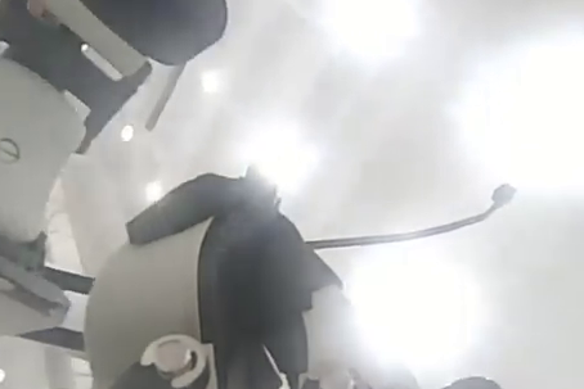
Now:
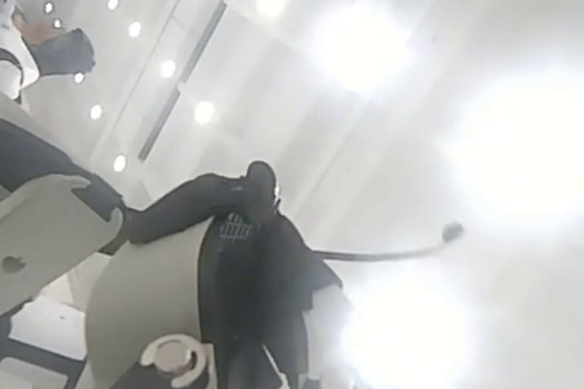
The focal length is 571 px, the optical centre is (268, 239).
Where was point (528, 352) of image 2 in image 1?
[536, 320]
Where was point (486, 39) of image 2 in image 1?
[500, 2]
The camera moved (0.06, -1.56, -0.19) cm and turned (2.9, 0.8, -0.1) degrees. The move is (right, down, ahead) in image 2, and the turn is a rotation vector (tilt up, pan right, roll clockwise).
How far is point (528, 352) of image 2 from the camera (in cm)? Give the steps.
Same point in image 1: (536, 320)
Lens distortion: small
Without the rotation = (536, 320) rotated by (-2.9, -0.8, 0.1) degrees = (528, 350)
Disparity in y = 350 - 352 = -2 px, too small to triangulate
Depth by eye ≈ 377.8 cm
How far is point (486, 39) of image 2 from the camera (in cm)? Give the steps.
Same point in image 1: (500, 2)
Lens distortion: small
Without the rotation = (500, 2) rotated by (-2.9, -0.8, 0.1) degrees = (487, 37)
Disparity in y = 37 - 39 = -2 px, too small to triangulate
Depth by eye ≈ 441.8 cm
